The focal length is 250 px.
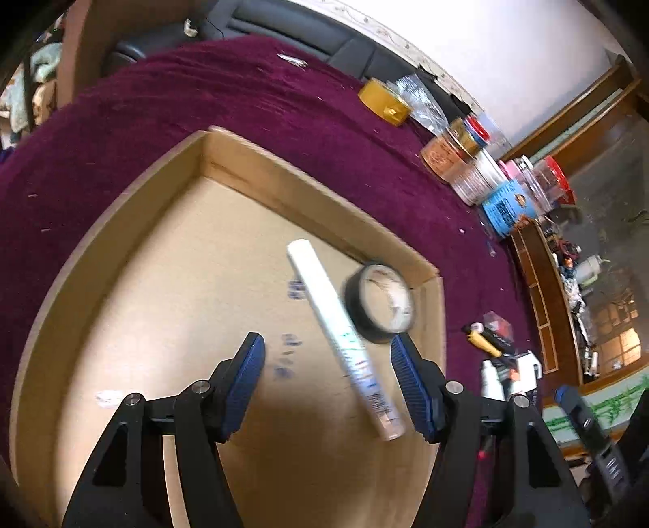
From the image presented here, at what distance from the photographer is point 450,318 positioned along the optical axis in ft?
0.787

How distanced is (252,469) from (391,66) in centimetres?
153.0

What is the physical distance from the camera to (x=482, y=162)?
0.369 metres

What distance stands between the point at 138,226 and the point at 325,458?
0.534 ft

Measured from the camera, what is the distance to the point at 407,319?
17.2cm

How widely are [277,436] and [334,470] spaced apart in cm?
4.3

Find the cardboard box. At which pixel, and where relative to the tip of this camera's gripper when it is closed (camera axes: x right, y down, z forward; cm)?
(122, 228), offset (-9.8, -5.7, -4.2)

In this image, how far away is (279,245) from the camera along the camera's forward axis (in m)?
0.158

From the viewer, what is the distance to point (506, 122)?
1.183 metres

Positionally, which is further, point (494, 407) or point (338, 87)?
point (338, 87)

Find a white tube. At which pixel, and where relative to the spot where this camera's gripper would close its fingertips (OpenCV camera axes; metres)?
(345,345), offset (0.012, 0.007, 0.012)

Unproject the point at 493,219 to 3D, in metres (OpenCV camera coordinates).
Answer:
(0.347, -0.114, 0.422)

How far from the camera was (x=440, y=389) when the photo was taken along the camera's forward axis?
72 mm

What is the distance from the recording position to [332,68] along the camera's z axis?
0.434m

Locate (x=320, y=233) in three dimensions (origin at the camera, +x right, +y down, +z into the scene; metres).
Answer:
(-0.003, -0.029, 0.173)

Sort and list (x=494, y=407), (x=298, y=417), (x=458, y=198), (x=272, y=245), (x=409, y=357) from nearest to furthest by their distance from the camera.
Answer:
(x=494, y=407), (x=409, y=357), (x=298, y=417), (x=272, y=245), (x=458, y=198)

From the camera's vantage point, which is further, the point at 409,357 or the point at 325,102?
the point at 325,102

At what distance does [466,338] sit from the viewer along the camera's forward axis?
244 millimetres

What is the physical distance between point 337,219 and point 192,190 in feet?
0.326
